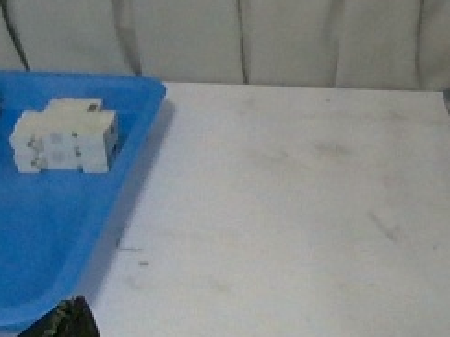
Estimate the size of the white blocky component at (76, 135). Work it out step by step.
Physical size ~ 8.3 cm
Edges: (11, 135), (117, 135)
Size in the image = 117 - 11 = 106 px
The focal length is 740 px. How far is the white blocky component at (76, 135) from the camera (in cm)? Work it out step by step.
Distance from the camera = focal length * physical size / size in the image = 740 * 8.3 / 106 = 57.9 cm
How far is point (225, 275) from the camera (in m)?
0.502
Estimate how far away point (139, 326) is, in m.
0.458
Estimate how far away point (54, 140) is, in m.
0.593
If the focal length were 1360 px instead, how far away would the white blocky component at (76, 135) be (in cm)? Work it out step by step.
Distance from the camera = focal length * physical size / size in the image = 1360 * 8.3 / 106 = 106.5 cm
